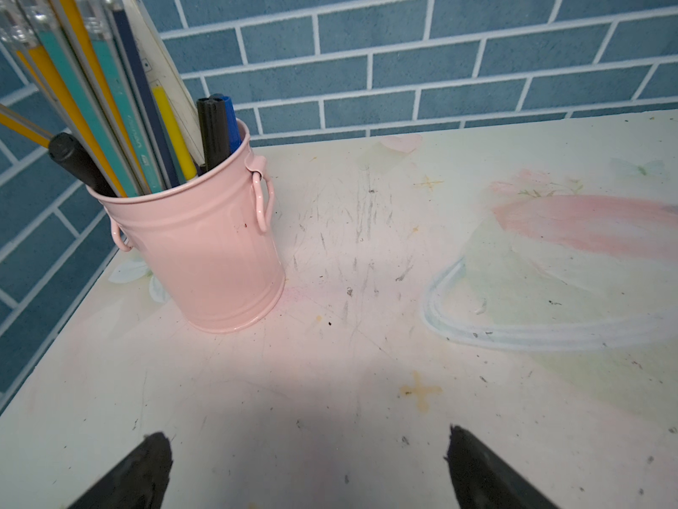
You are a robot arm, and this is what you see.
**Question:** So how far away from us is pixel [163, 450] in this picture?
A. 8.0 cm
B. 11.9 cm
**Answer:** A

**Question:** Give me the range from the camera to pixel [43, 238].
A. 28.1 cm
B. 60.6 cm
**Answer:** A

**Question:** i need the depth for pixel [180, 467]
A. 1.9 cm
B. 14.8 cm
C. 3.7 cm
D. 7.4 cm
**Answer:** B

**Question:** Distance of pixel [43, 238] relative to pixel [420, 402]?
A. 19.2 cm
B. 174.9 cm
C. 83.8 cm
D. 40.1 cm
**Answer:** D

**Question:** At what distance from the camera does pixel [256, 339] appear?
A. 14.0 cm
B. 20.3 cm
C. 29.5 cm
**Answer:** B

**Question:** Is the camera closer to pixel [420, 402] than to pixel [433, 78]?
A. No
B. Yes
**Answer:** B

